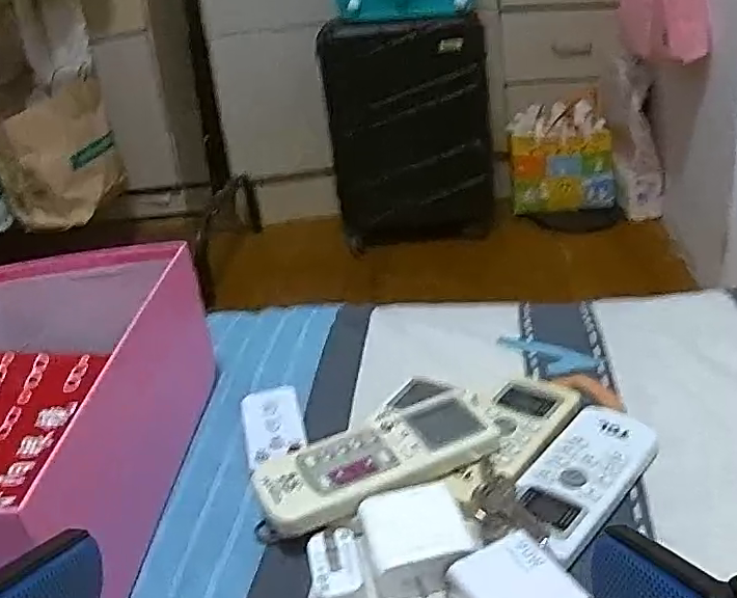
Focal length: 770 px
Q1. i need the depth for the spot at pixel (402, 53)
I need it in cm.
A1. 158.5

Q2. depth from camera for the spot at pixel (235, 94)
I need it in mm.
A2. 1816

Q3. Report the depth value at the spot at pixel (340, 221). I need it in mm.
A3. 1962

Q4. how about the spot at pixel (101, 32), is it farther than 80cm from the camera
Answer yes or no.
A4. Yes

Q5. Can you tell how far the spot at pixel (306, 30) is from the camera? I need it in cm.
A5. 173.9

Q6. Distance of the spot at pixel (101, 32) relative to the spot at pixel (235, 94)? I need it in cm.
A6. 40.6

